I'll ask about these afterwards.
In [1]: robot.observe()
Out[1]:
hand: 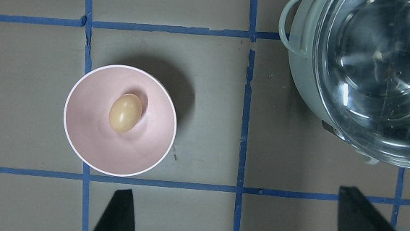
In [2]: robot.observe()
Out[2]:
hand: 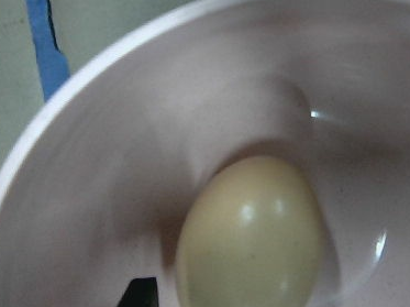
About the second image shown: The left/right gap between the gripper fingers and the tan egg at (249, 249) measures 1.8 centimetres left.
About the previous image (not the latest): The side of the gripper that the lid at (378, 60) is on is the right.
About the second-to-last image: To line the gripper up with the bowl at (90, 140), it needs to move 17.9 centimetres left.
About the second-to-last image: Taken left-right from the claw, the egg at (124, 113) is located 13.2 centimetres left.
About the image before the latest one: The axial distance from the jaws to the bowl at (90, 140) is 30.5 centimetres.
